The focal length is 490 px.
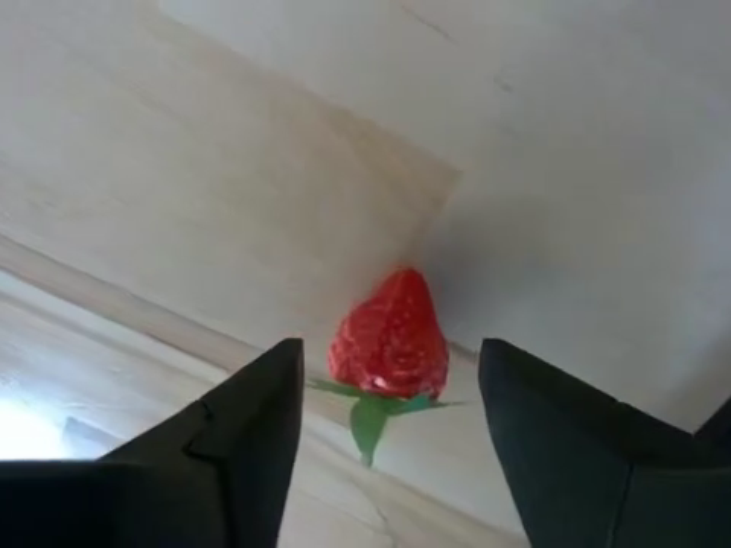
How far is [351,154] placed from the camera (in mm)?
128

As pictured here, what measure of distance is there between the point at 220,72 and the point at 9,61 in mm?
54

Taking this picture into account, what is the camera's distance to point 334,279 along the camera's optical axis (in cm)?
14.1

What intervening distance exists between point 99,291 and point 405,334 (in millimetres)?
94

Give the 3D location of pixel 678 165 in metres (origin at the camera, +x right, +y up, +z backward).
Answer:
(0.079, 0.028, -0.126)

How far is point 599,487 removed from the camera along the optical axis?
0.214ft

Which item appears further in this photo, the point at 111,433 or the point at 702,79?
the point at 111,433

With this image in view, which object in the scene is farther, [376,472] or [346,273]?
[376,472]

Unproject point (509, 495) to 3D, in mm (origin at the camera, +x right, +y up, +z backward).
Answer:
(49, -76, -168)

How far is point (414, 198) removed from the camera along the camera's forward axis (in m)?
0.13

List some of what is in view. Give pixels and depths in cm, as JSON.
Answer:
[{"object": "strawberry", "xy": [390, 335], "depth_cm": 12.1}]

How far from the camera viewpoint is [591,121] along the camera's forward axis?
123mm

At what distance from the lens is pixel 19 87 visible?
12.5 centimetres

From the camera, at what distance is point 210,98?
0.408 feet

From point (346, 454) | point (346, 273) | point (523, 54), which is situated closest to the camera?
point (523, 54)

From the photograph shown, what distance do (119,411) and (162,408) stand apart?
15mm

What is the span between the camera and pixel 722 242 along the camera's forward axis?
13.2 cm

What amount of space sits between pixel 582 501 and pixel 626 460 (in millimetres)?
13
